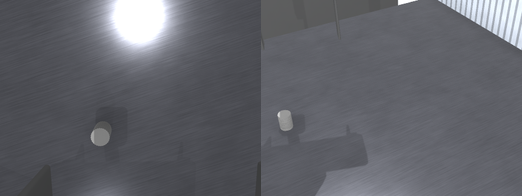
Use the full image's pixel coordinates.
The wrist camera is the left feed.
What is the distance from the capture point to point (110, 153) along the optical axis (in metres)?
0.258

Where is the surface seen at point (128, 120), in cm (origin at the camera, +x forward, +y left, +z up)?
(25.1, 0.3, -2.8)

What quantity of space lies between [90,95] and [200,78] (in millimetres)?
133

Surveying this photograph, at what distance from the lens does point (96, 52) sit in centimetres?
23.7

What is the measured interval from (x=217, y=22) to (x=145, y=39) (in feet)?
0.282

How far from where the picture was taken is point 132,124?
0.252 metres

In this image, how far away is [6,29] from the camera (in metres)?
0.232

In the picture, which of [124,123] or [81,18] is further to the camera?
[124,123]

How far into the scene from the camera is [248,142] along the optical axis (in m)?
0.258

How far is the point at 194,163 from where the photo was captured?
26.2 cm

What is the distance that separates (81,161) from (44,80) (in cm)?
10.9

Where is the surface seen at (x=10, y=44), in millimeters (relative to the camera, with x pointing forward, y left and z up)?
(235, 135, 61)

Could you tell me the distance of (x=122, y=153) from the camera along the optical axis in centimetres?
25.8

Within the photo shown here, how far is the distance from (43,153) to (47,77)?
9.5 centimetres

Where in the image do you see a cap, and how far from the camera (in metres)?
(101, 133), 0.226 metres

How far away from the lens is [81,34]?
23.4cm
